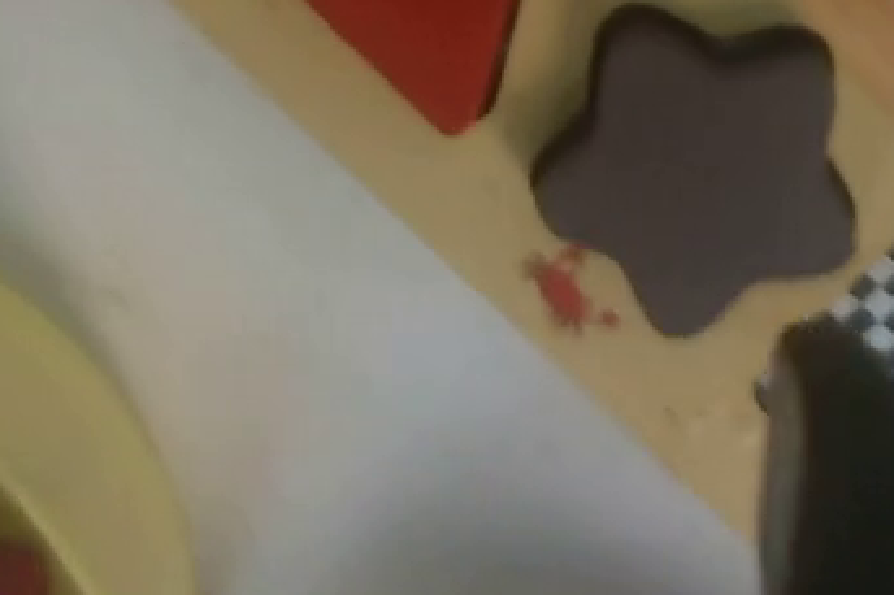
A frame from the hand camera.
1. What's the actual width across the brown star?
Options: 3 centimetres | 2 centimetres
3 centimetres
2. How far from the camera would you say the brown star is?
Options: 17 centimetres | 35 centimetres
17 centimetres
